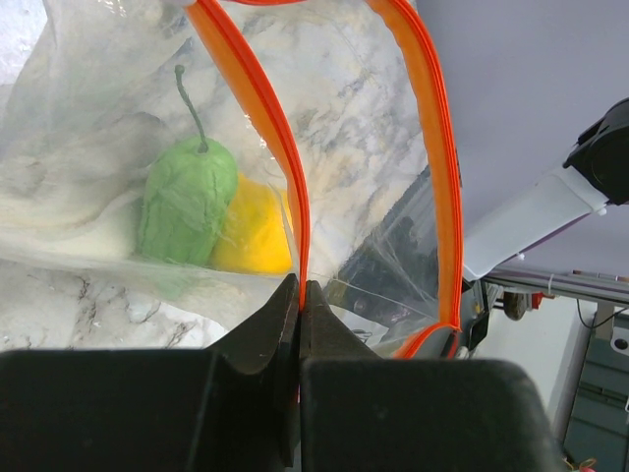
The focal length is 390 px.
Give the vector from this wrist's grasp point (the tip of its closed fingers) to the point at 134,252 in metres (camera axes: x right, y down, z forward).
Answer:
(-0.141, -0.009, 0.159)

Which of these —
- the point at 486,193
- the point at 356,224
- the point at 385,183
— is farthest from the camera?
the point at 486,193

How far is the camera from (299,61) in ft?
1.41

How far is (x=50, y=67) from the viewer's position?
0.854ft

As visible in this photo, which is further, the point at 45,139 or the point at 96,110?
the point at 96,110

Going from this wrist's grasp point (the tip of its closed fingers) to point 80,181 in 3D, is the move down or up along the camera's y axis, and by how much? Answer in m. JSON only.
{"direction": "up", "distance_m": 0.062}

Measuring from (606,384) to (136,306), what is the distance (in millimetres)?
2550

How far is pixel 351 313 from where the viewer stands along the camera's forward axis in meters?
0.56

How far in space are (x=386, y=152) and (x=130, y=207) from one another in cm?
40.0

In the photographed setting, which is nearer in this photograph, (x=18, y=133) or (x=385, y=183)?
(x=18, y=133)

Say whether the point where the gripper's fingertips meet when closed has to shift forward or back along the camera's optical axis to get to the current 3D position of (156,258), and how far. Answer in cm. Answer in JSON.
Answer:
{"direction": "forward", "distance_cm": 16.8}

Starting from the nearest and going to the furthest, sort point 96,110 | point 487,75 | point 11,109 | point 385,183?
point 11,109 → point 96,110 → point 385,183 → point 487,75

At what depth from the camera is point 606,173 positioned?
0.33 m

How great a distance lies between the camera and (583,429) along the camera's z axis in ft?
6.69

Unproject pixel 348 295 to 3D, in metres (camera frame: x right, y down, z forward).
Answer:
(0.045, 0.079, 0.554)

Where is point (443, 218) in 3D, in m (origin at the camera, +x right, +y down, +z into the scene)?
(0.062, -0.011, 0.187)

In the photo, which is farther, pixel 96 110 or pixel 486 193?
pixel 486 193

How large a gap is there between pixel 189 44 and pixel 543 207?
1.229 feet

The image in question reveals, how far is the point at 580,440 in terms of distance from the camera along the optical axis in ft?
6.65

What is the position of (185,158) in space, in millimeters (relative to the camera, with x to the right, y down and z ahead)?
(-112, -69, 326)

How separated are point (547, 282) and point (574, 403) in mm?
1821

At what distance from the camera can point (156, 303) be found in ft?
1.12

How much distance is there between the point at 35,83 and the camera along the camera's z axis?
25.5 cm

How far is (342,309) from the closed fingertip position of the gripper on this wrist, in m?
0.41

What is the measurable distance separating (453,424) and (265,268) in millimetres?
272

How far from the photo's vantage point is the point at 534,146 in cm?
67.6

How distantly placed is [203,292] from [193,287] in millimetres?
12
